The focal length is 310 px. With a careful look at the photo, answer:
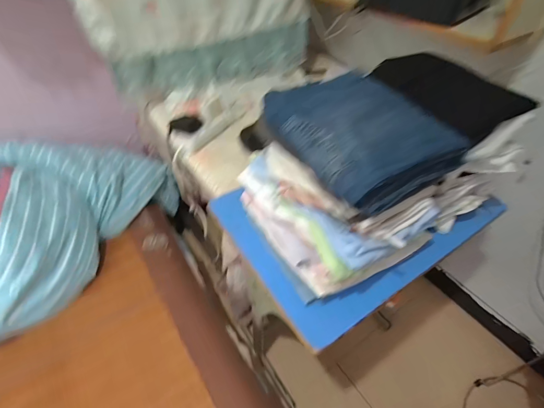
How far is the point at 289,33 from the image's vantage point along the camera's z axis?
3.408ft

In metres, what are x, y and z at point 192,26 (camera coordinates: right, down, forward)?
(-0.231, -0.519, 0.916)

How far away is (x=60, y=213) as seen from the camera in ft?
3.000

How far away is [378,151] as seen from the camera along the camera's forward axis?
0.417 metres

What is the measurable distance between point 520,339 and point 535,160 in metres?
0.798

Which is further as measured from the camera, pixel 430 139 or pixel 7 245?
pixel 7 245

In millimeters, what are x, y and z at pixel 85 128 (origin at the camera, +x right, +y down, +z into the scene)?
(-724, -294, 1218)

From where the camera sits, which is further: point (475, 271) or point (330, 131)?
point (475, 271)

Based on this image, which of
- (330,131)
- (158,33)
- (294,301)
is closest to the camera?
(330,131)

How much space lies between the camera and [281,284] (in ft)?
1.881

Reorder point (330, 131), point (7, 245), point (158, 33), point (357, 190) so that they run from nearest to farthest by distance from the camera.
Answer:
point (357, 190)
point (330, 131)
point (7, 245)
point (158, 33)

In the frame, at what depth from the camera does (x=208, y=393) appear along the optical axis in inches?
29.68

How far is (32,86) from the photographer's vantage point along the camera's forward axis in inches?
42.32

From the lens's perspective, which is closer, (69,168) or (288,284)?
(288,284)

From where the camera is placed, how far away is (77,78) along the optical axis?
1.134 meters

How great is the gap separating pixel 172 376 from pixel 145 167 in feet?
2.538

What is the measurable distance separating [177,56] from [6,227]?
0.664 metres

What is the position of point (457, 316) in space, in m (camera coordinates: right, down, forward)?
(0.831, 0.506, 1.401)

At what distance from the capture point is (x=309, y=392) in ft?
3.623

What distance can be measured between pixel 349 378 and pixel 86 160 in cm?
123.1

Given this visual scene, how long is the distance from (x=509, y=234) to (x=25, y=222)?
1.509 m

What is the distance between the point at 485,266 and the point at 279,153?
1.135m

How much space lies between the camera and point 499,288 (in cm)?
122.4
